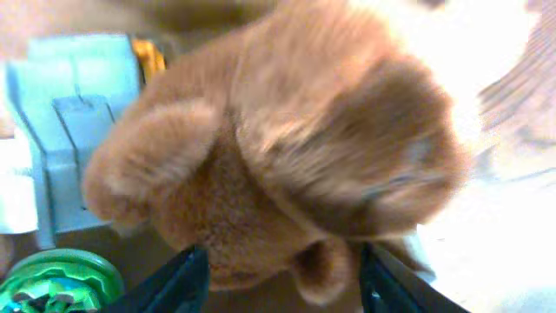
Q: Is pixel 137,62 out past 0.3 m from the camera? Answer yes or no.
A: No.
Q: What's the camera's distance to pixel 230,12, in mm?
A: About 214 mm.
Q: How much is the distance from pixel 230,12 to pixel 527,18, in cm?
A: About 33.8 cm.
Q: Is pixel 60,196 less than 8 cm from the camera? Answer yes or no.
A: No.
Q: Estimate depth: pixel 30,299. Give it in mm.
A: About 129 mm.
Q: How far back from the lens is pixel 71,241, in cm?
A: About 15.8 cm.
